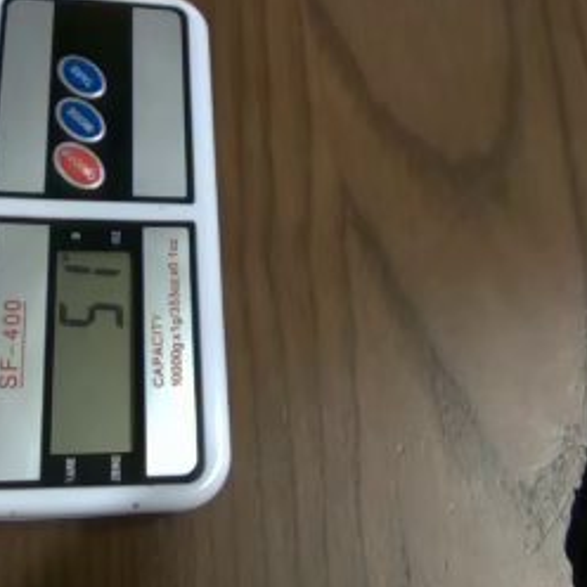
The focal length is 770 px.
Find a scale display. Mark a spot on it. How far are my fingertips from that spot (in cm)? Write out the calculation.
Where the fingertips would meet: pixel (212, 498), depth ≈ 9.5 cm
Scale display: pixel (91, 342), depth ≈ 19.3 cm
Ahead = object depth − fingertip depth = 19.3 − 9.5 = 9.8 cm
Right of the fingertips ≈ -3.1 cm
Down from the fingertips ≈ -0.5 cm
Straight-line distance = √(ahead² + right² + down²) = √(9.8² + (-3.1)² + (-0.5)²) = 10.3 cm
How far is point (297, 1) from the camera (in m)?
0.266
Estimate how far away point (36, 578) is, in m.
0.186
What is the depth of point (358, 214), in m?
0.233
